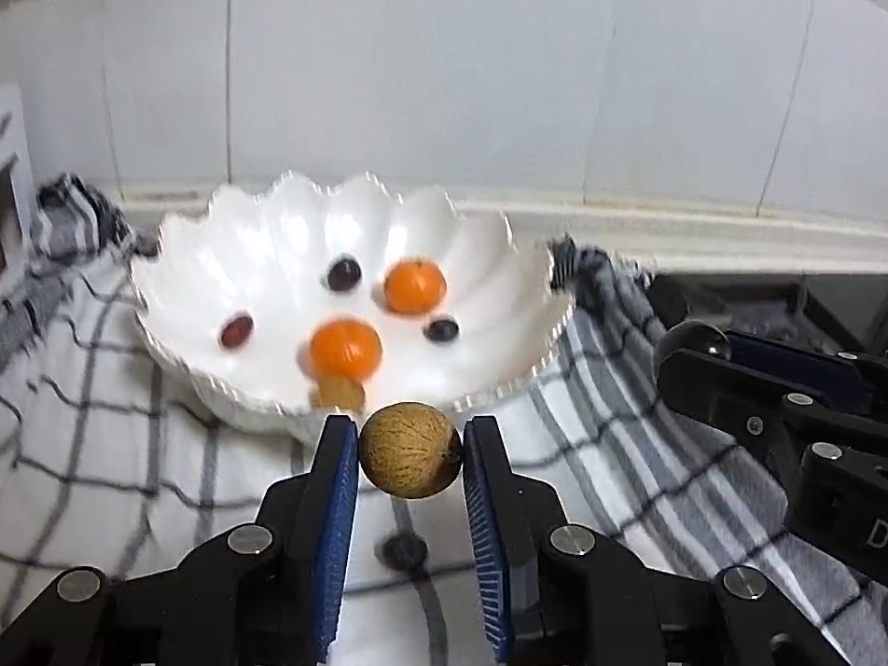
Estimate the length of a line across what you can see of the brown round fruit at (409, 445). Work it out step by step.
Actual size ≈ 2.1 cm
Edge pixels: (409, 402), (409, 498)
Apparent size = 498 - 402 = 96 px
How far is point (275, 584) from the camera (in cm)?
7.3
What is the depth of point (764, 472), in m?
0.27
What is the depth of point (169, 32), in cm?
40.6
